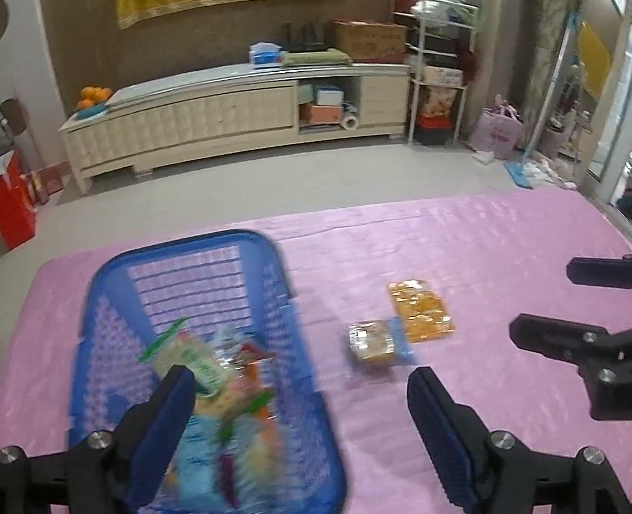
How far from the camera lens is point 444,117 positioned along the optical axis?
5.490 feet

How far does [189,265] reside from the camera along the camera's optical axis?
314mm

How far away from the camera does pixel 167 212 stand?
4.239ft

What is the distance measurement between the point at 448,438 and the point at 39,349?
486 mm

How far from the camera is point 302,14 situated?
4.893 feet

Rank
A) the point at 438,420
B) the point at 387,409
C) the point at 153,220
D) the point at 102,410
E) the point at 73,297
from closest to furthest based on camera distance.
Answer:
the point at 438,420 → the point at 102,410 → the point at 387,409 → the point at 73,297 → the point at 153,220

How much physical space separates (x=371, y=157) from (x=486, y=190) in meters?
0.57

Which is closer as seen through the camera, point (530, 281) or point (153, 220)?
point (530, 281)

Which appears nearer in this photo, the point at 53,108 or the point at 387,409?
the point at 387,409

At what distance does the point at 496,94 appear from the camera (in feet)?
5.29

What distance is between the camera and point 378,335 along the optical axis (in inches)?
14.00

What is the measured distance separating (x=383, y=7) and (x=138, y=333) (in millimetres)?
1995

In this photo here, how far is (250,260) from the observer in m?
0.32

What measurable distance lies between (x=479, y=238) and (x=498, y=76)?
1.61 meters

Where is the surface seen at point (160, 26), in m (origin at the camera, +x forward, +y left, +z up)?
(1.327, 0.758, 1.176)

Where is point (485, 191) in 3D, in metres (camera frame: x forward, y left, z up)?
(1.448, -0.787, 0.312)

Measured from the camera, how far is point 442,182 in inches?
58.51

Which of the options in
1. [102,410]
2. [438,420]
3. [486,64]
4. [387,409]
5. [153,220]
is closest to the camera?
[438,420]

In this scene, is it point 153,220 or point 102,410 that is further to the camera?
point 153,220

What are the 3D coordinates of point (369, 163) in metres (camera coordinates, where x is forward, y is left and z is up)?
(1.573, -0.252, 0.440)

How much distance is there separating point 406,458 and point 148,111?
156.0cm

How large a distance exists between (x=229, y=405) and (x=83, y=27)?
1.93 m

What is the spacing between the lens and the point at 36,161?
57.78 inches
